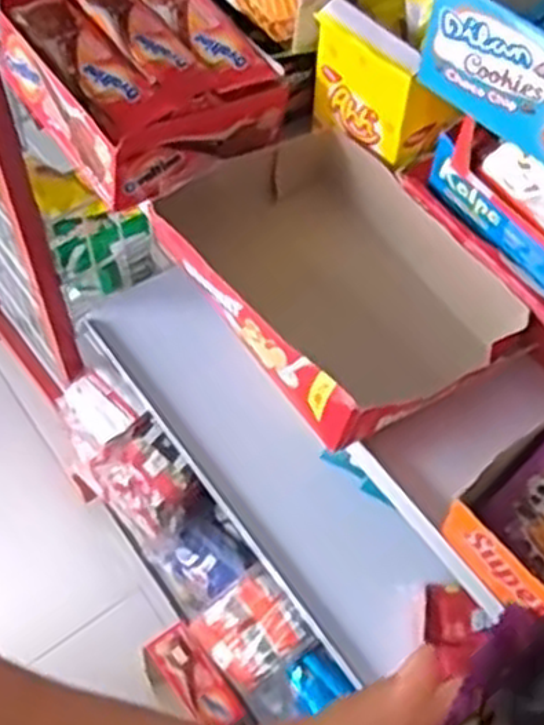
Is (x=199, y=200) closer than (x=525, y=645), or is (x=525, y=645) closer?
(x=525, y=645)

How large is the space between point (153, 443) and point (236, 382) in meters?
0.13

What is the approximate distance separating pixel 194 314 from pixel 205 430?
15.5cm

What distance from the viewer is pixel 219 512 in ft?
4.06

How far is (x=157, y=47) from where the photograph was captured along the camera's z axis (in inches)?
25.66

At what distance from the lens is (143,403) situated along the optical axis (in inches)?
48.13

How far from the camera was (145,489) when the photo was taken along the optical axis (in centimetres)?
116.3

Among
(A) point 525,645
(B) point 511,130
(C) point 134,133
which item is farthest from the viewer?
(C) point 134,133

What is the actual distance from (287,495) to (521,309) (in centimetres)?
67.6

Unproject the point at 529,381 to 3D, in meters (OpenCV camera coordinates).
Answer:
(0.167, 0.012, 0.599)

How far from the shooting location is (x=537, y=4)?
0.52 metres

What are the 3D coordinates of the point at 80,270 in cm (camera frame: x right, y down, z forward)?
(-22.9, -11.2, 113.7)

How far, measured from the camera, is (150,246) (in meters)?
1.15

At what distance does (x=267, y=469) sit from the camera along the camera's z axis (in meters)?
1.22

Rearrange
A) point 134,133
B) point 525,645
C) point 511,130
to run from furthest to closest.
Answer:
point 134,133 > point 511,130 > point 525,645

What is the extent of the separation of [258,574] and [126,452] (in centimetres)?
22.1

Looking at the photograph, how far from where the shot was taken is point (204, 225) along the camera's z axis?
2.094 feet

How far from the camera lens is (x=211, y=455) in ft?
4.03

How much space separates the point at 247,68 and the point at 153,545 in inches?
29.37

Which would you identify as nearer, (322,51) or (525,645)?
(525,645)

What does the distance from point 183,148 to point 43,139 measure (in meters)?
0.63

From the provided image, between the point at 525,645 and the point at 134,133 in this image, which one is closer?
the point at 525,645

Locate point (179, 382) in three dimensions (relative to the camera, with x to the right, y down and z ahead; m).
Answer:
(-0.117, 0.023, 1.210)
